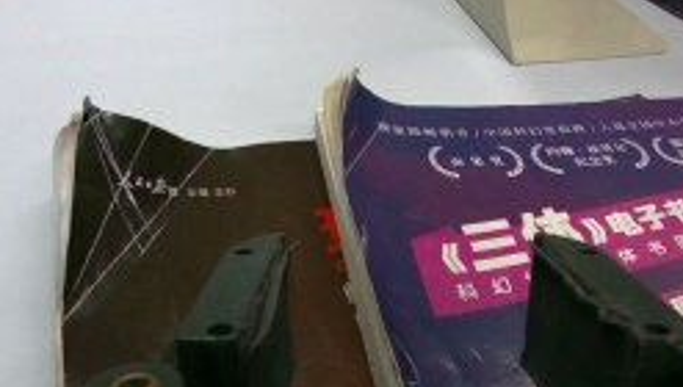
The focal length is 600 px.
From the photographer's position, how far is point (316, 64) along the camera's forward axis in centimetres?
24.4

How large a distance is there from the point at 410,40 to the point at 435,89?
0.04 metres

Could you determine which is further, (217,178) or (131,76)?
(131,76)

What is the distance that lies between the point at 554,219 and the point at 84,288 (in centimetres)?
12.4

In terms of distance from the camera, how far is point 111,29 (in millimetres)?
252

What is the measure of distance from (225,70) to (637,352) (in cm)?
19.7

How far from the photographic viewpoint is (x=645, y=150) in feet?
0.63

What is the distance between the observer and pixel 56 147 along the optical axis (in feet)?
0.51

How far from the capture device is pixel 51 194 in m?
0.18

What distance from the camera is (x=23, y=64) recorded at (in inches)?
9.00

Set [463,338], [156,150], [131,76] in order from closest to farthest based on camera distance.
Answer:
[463,338], [156,150], [131,76]

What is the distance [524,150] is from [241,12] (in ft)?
0.48

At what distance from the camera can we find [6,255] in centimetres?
16.3

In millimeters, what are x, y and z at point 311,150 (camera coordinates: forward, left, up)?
(195, 9, 13)

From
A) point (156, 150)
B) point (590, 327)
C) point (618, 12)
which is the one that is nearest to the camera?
point (590, 327)

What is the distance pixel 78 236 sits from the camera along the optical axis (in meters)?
0.14

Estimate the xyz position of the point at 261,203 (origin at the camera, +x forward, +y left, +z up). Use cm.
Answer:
(17.4, 2.3, -0.3)

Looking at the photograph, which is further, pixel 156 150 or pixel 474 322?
pixel 156 150

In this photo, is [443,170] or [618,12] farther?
[618,12]

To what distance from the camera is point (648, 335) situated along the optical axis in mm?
68

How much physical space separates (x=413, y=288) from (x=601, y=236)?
0.06 metres

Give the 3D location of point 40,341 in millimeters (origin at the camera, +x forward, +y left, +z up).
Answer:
(144, 73, -36)
